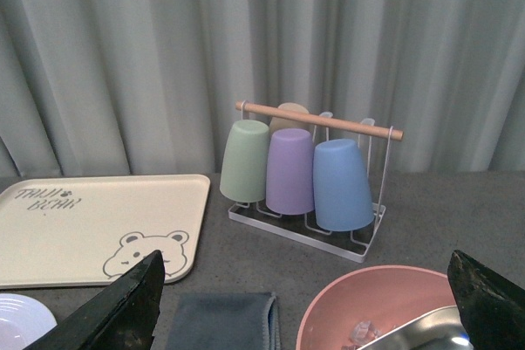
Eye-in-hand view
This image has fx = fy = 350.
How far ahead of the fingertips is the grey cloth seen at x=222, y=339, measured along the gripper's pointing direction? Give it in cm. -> Close to 16.3 centimetres.
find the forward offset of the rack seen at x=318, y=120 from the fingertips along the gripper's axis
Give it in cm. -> Roughly 38.3 centimetres ahead of the tips.
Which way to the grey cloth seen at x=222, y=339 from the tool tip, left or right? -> From what I can see, left.
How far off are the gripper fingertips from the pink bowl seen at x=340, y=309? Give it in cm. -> About 25.9 centimetres straight-line.
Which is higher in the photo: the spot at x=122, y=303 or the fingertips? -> The fingertips are higher in the photo.
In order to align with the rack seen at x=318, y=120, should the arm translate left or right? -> Pretty sure it's right.
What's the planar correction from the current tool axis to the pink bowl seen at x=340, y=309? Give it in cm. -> It's 5.8 centimetres right and 20.3 centimetres down in the gripper's frame.
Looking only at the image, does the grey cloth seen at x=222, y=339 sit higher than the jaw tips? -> No.
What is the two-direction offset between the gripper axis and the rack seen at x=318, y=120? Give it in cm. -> To center the rack seen at x=318, y=120 on the tool axis, the gripper moves 5.7 centimetres right and 9.9 centimetres down.
